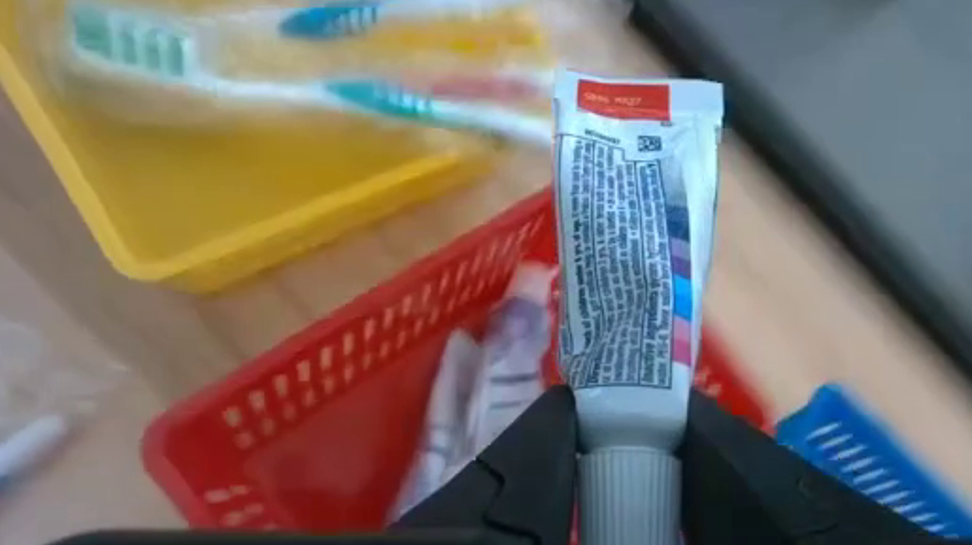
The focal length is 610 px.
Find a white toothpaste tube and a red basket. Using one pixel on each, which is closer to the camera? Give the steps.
White toothpaste tube: pixel (631, 246), depth ≈ 10.0 cm
Red basket: pixel (318, 415), depth ≈ 20.1 cm
Depths: 10.0 < 20.1
Answer: white toothpaste tube
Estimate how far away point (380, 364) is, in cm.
21.0
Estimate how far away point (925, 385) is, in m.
0.331
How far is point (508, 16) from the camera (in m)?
0.215
